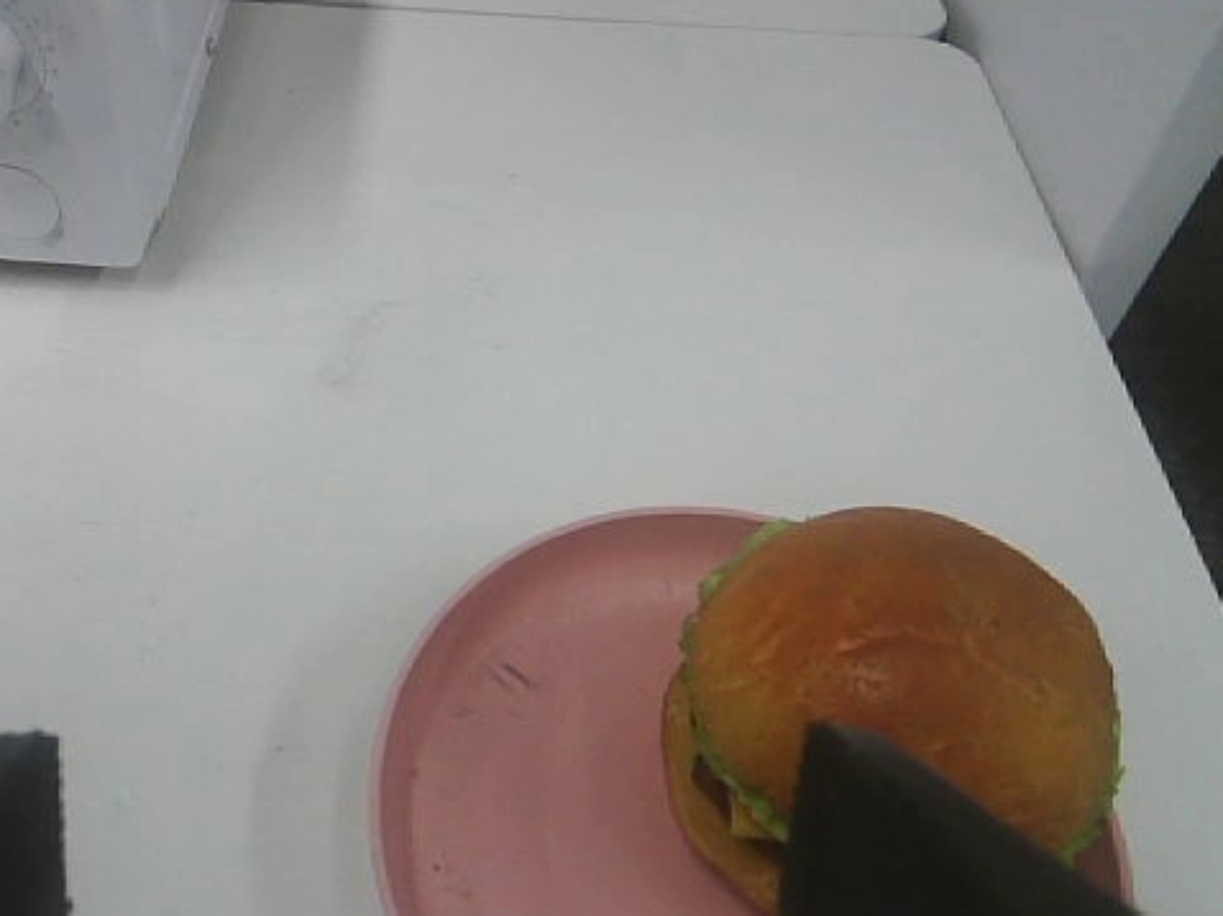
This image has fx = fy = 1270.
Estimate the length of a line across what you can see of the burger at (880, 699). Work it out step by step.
Physical span ≈ 12.0 cm
Endpoints: (665, 743), (1106, 654)
Apparent span = √((1106 − 665)² + (743 − 654)²) = 450 px
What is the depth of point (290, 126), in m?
0.614
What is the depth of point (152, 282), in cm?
53.8
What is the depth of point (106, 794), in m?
0.387
